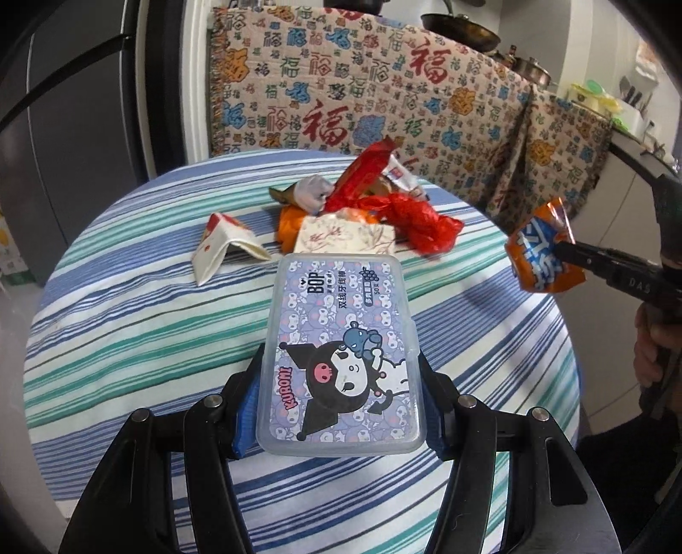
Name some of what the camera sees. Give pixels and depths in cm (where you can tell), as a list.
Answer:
- striped tabletop [128,307]: 17.9 cm
- clear plastic box [341,354]

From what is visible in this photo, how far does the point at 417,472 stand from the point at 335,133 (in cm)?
70.0

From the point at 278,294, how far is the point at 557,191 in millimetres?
886

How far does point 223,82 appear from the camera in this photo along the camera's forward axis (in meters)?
0.44

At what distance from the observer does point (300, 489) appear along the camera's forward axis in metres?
0.12

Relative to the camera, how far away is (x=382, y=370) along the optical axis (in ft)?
0.32

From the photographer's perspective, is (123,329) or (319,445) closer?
(319,445)

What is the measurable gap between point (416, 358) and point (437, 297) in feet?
0.52

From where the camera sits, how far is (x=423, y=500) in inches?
4.53

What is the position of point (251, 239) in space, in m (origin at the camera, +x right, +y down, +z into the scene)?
(-0.076, -0.037, 0.222)

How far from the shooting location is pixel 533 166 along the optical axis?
0.62 meters

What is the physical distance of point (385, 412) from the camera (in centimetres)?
8.6

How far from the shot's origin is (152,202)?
0.29 meters

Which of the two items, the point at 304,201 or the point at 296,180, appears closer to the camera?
the point at 304,201

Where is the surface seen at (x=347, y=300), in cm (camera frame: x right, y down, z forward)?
(0.4, 0.8, 11.7)

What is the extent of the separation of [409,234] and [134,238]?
1.040 ft

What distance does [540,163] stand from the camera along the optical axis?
0.60 metres

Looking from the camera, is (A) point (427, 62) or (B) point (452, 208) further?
(A) point (427, 62)
